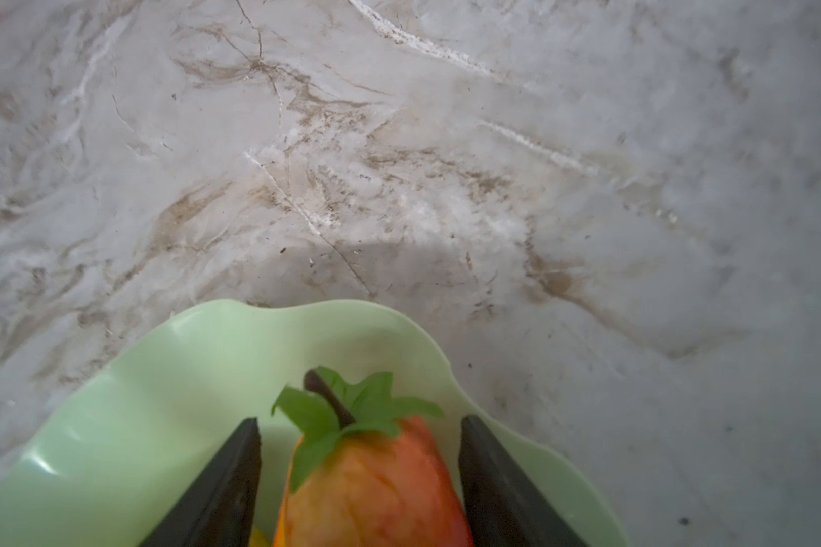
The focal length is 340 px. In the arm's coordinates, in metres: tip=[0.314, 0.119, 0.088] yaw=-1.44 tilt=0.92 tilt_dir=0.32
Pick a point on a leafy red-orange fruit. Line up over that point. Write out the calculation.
Leafy red-orange fruit: at (371, 492)
Going straight down, the gripper lands at: (395, 422)
Error right in the picture ≈ 0.007 m (measured in the arm's xy plane; from this camera angle, the point appears left of the landing spot)
Error up in the picture ≈ -0.009 m
Picture right, in the arm's axes = (cos(yaw), sin(yaw)) = (cos(-1.44), sin(-1.44)) = (0.130, -0.991)
Picture up, in the arm's axes = (-sin(yaw), cos(yaw)) = (0.991, 0.130)
Move = error right * picture right + error up * picture up = 0.007 * (0.130, -0.991) + (-0.009) * (0.991, 0.130) = (-0.008, -0.008) m
Target = tip + move = (0.314, 0.119) + (-0.008, -0.008) = (0.306, 0.111) m
Distance to move = sqrt((-0.008)^2 + (-0.008)^2) = 0.011 m
Lined up already (within 0.02 m)? 0.011 < 0.02, so yes
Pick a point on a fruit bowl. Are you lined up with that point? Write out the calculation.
Fruit bowl: at (146, 360)
Going straight down, the gripper lands at: (395, 422)
Error right in the picture ≈ -0.087 m
Error up in the picture ≈ 0.022 m
Picture right, in the arm's axes = (cos(yaw), sin(yaw)) = (cos(-1.44), sin(-1.44)) = (0.130, -0.991)
Picture up, in the arm's axes = (-sin(yaw), cos(yaw)) = (0.991, 0.130)
Move = error right * picture right + error up * picture up = -0.087 * (0.130, -0.991) + 0.022 * (0.991, 0.130) = (0.010, 0.089) m
Target = tip + move = (0.314, 0.119) + (0.010, 0.089) = (0.324, 0.208) m
Distance to move = sqrt(0.010^2 + 0.089^2) = 0.090 m
Lined up (within 0.02 m)? 0.090 >= 0.02, so no
